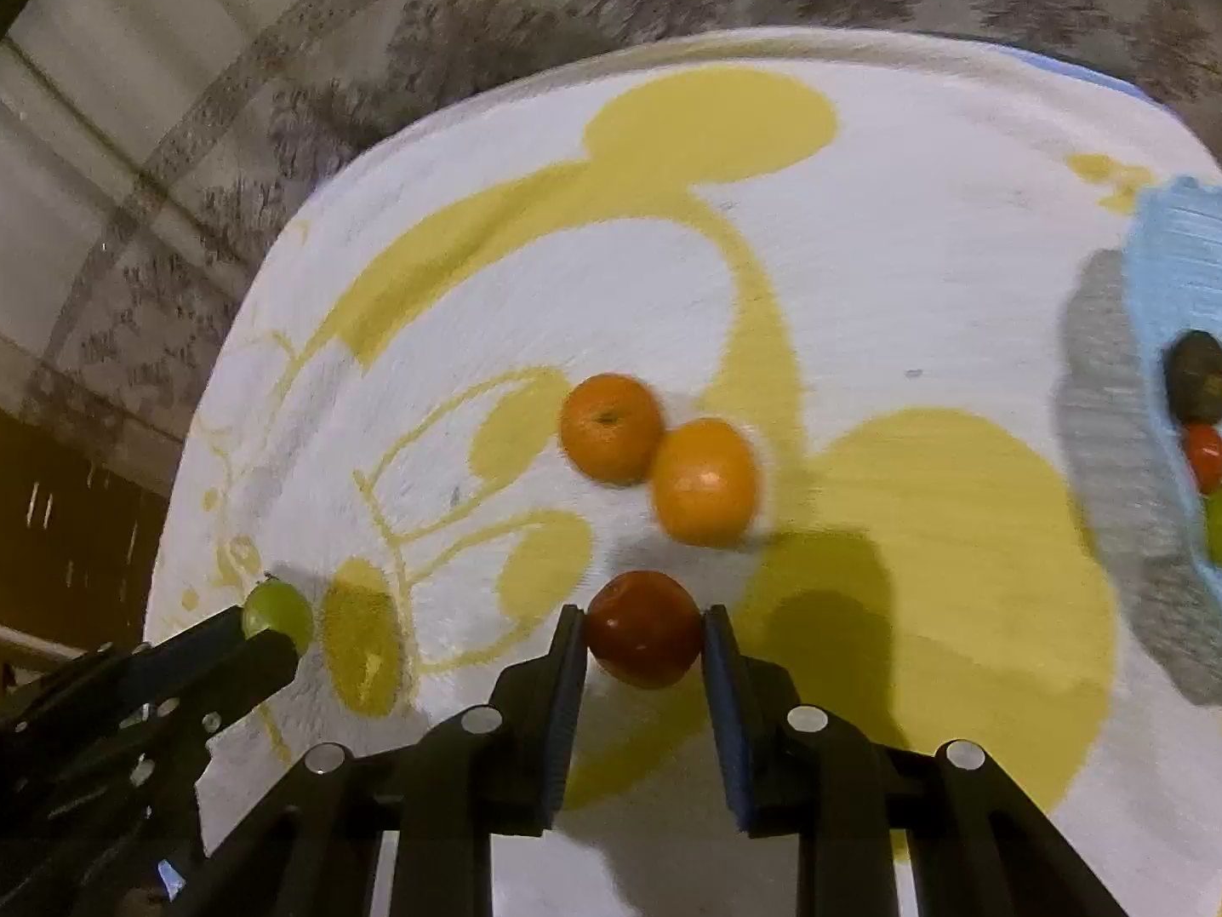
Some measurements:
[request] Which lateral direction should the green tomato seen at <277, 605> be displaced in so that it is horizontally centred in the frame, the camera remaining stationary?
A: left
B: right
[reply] B
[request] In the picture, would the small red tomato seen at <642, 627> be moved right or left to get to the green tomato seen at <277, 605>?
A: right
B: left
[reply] B
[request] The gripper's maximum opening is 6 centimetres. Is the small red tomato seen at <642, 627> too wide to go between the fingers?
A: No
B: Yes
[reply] A
